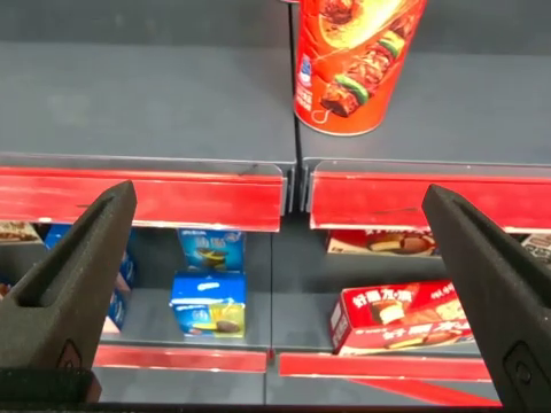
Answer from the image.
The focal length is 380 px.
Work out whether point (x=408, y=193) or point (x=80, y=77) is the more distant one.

Point (x=80, y=77).

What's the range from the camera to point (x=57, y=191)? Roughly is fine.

About 241 mm.

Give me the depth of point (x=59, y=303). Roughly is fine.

About 73 mm.

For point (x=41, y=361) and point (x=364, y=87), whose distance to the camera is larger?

Point (x=364, y=87).

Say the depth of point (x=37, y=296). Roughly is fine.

About 77 mm.

